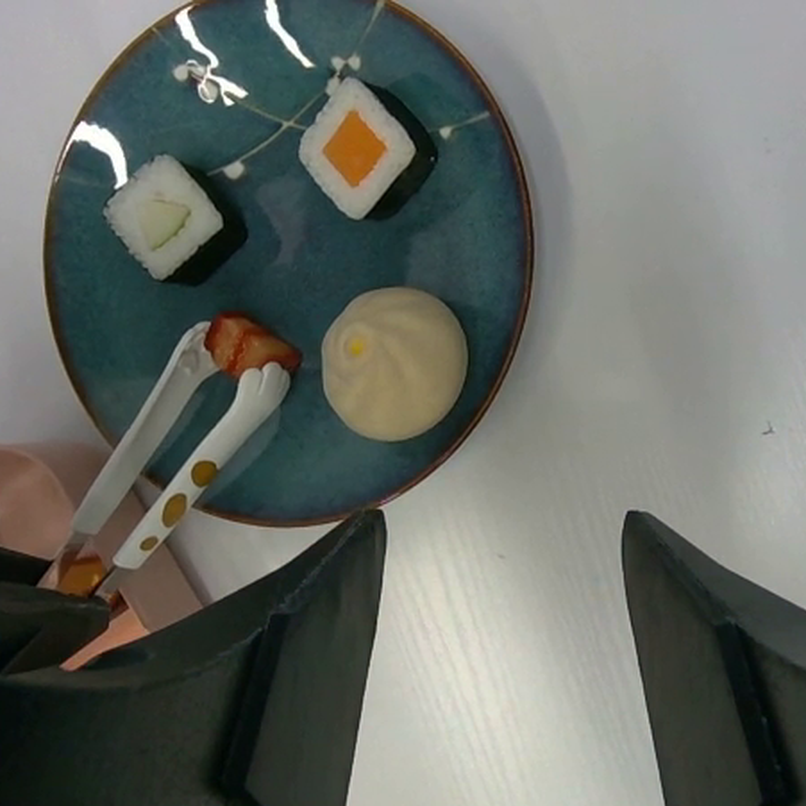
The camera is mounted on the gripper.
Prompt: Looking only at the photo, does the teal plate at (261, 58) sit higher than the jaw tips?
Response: yes

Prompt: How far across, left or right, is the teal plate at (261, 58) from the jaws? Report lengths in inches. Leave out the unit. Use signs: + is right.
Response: -3.9

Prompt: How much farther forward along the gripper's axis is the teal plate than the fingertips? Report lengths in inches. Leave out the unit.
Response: 8.6

